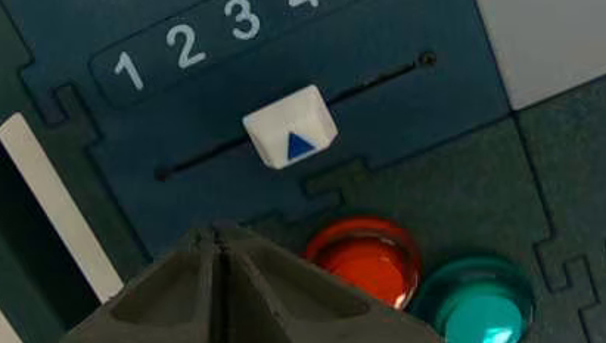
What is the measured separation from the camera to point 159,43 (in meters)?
0.15

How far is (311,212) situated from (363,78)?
0.123 ft

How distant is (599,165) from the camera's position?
176 mm

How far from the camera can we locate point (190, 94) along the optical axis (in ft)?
0.51

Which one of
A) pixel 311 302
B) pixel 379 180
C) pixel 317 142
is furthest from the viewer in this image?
pixel 379 180

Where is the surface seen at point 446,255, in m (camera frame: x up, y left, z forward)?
(-0.022, -0.037, 0.182)

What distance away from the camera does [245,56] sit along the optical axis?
0.15 m

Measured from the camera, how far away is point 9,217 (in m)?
0.17

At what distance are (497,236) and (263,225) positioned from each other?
6.1cm

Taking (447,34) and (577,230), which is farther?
(577,230)

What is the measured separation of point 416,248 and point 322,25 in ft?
0.21

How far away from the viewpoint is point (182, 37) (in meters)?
0.15

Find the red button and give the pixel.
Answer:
[364,261]

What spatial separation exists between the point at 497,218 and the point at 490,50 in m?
0.04

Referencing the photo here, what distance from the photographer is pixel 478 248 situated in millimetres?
182

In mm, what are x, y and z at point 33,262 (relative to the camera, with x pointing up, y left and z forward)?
(-26, 76, 172)

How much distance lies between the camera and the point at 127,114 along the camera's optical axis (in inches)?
6.05

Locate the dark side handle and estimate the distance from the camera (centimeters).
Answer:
[40,224], 18.4 centimeters

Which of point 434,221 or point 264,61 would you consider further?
point 434,221
